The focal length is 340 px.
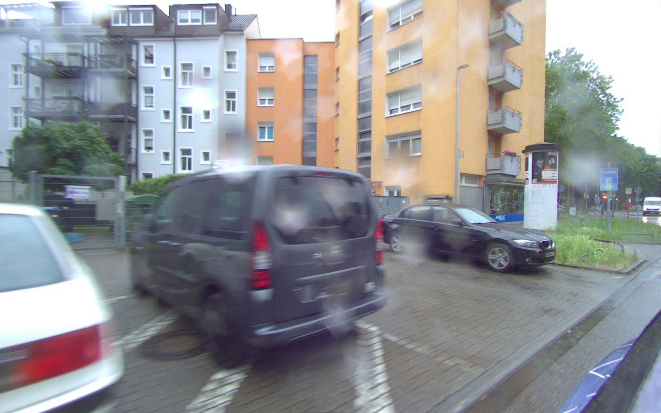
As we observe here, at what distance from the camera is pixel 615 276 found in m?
6.93

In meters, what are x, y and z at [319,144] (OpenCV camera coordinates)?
(-0.54, -4.64, 28.51)

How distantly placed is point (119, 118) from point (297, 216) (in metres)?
29.1

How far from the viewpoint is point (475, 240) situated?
773 centimetres

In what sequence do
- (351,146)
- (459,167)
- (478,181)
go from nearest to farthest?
(459,167)
(478,181)
(351,146)

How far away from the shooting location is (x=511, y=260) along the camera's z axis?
7.22 m

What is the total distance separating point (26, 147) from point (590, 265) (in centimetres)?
1861

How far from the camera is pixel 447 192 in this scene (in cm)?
1952

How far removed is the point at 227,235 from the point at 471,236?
646cm

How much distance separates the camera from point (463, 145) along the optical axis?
768 inches

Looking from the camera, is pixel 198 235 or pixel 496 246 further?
pixel 496 246

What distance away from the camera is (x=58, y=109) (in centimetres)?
2729

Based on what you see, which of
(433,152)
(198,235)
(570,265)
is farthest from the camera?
(433,152)

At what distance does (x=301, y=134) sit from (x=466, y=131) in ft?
43.0

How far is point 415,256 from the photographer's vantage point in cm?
892

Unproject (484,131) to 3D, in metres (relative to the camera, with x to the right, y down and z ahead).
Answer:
(9.79, -4.20, 21.12)

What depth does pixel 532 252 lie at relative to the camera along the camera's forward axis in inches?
278

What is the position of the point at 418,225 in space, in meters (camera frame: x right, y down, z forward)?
(2.45, 0.58, 9.02)

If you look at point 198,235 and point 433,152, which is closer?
point 198,235

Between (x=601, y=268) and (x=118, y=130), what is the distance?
3211 cm

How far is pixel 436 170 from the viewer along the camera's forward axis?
20098mm

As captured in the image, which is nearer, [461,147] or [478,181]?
[461,147]

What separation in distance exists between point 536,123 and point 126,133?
32776mm
